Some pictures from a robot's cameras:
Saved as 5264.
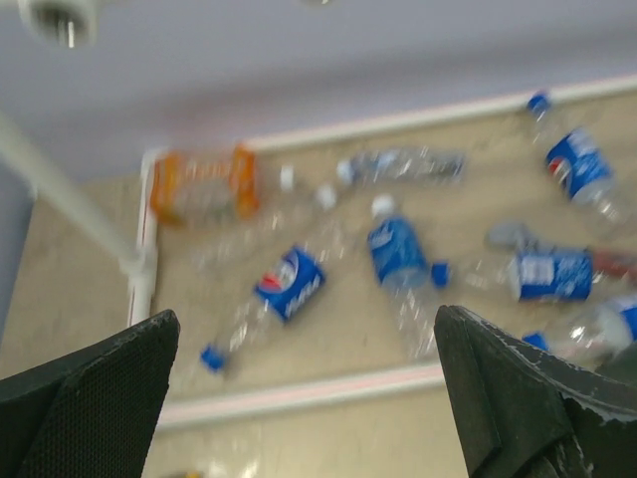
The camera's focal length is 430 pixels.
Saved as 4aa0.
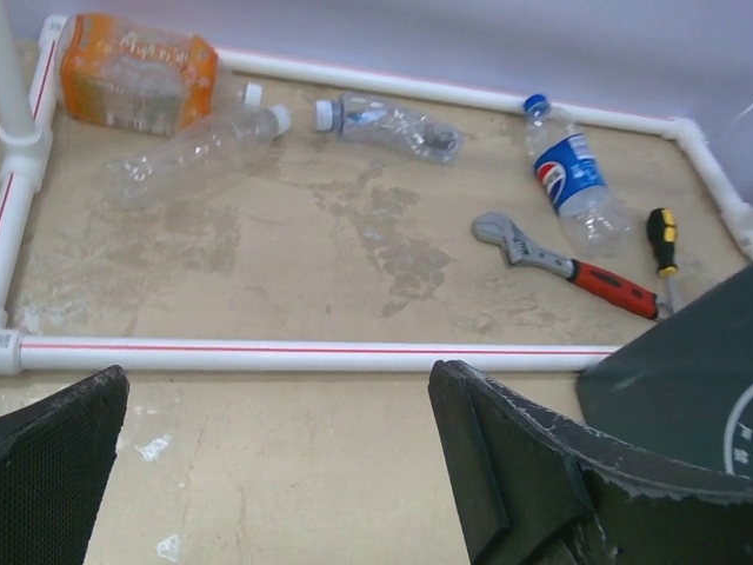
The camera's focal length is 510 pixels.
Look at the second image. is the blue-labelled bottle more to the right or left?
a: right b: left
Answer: a
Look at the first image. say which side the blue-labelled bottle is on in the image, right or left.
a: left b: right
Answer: b
